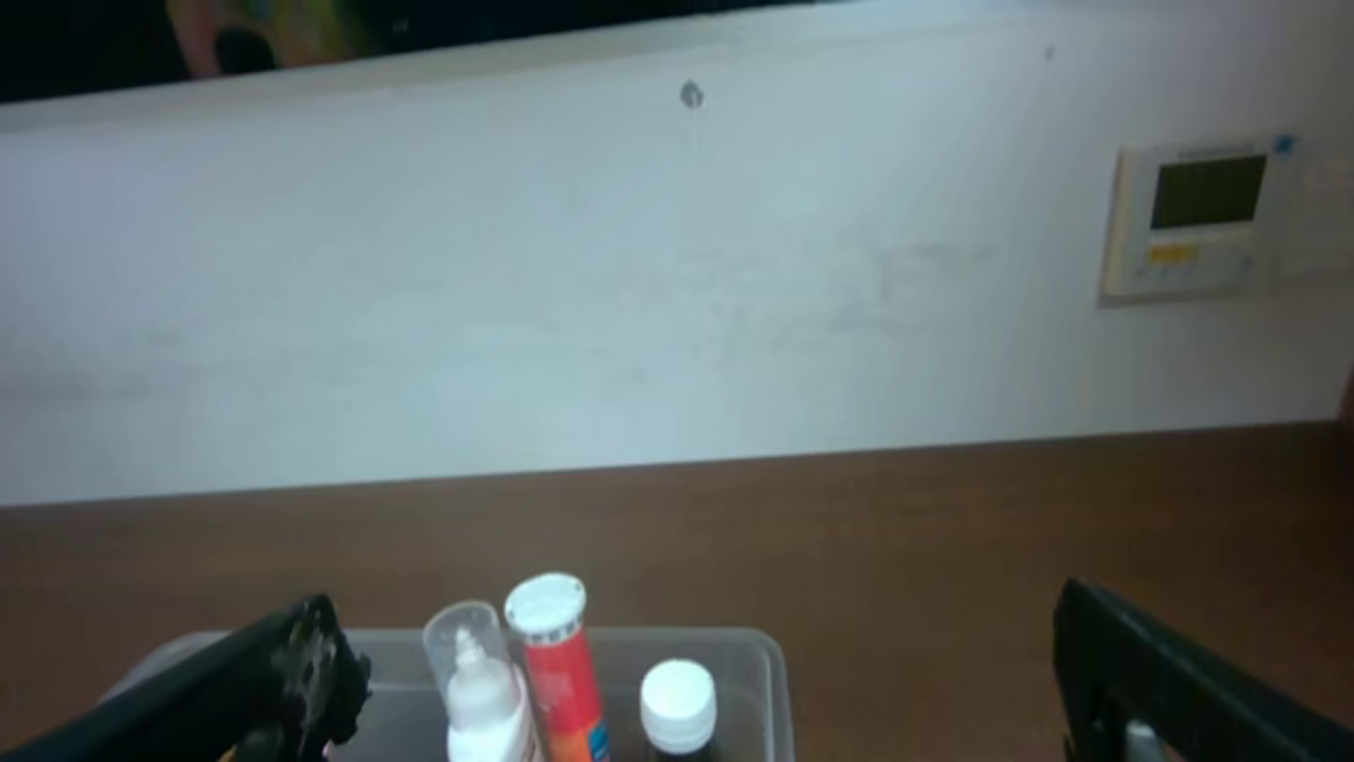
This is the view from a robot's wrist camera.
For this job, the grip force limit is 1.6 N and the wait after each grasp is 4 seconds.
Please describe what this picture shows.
A brown surface against a white wall holds a clear plastic bin with a few capped containers in it, with a small panel on the wall and dark gripper fingers at the lower edges.

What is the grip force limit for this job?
1.6 N

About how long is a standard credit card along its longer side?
A standard credit card is about 8.6 centimetres long.

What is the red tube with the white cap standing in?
A clear plastic bin

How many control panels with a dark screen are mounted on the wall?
One

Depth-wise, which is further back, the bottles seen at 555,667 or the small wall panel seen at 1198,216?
the small wall panel

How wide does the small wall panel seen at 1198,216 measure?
about 133 millimetres

